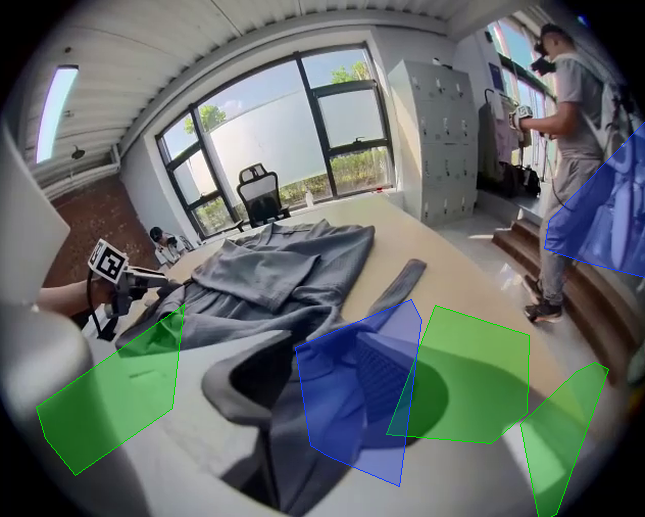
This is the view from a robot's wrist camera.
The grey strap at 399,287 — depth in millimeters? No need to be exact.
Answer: 194mm.
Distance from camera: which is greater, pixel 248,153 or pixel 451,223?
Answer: Pixel 248,153.
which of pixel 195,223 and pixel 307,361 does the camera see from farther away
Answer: Pixel 195,223.
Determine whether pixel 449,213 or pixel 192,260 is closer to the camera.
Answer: Pixel 192,260.
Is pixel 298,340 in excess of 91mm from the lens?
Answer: Yes.
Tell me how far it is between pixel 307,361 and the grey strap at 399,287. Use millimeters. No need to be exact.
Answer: 147mm.
